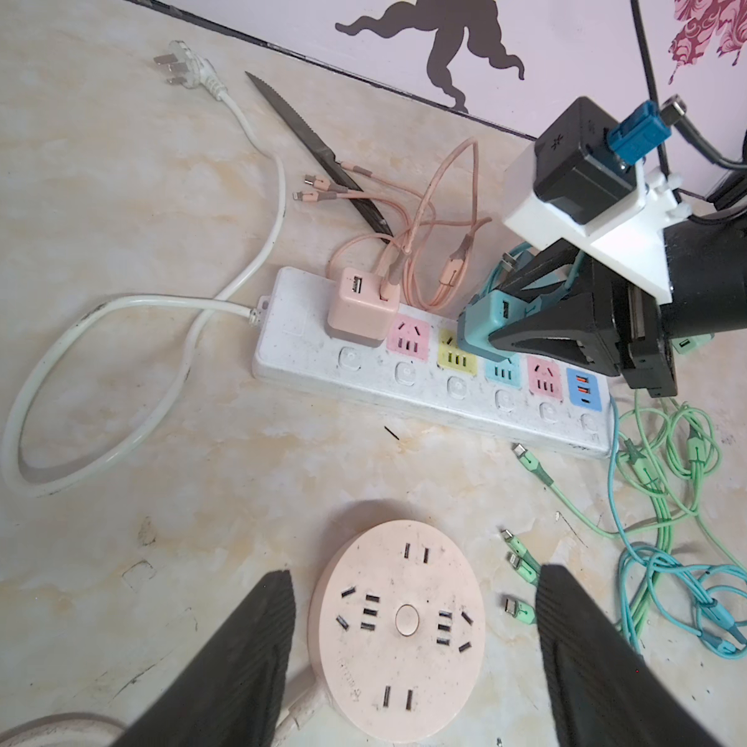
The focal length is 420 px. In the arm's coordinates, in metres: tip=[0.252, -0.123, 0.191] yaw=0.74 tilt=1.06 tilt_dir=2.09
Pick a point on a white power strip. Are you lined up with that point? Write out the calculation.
White power strip: at (536, 403)
Where the gripper would land, going straight down: (293, 617)
Offset right in the image ≈ 0.170 m
Offset up in the image ≈ 0.141 m
Image right, in the arm's axes = (cos(yaw), sin(yaw)) = (cos(0.74), sin(0.74)) = (0.738, 0.674)
Image up, in the arm's axes = (-sin(yaw), cos(yaw)) = (-0.674, 0.738)
Move = offset right · image right + offset up · image up = 0.170 · (0.738, 0.674) + 0.141 · (-0.674, 0.738) = (0.030, 0.219) m
Target = tip + move = (0.252, -0.123) + (0.030, 0.219) = (0.282, 0.096) m
Length of the move = √(0.030² + 0.219²) = 0.221 m
Lined up (within 0.02 m)? 0.221 ≥ 0.02, so no
